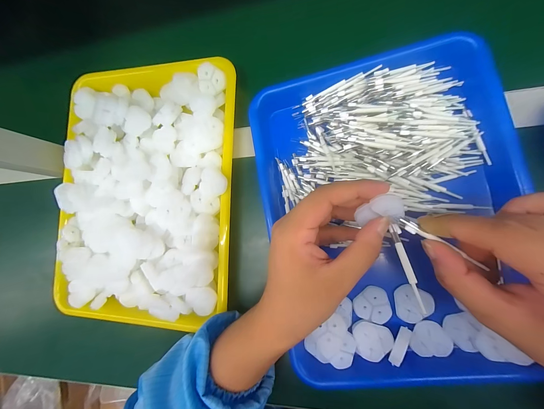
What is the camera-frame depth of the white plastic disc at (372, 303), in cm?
24.3
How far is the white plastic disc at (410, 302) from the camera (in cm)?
23.5
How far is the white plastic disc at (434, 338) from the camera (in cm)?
22.9
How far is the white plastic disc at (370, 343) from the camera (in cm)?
23.4
